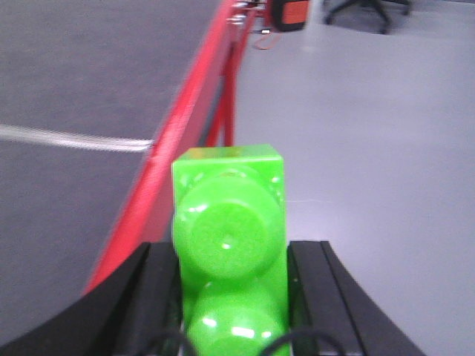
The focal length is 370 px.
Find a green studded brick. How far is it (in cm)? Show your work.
Position in the image: (228, 215)
Endpoints: (176, 252), (285, 249)
Size in the image = sqrt((285 - 176)**2 + (252 - 249)**2) = 109 px
Real size ~ 3.1 cm
Distance = focal length * real size / size in the image = 370 * 3.1 / 109 = 10.5 cm
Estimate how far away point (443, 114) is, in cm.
186.8
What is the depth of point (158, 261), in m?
0.104
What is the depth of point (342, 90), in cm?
201.2
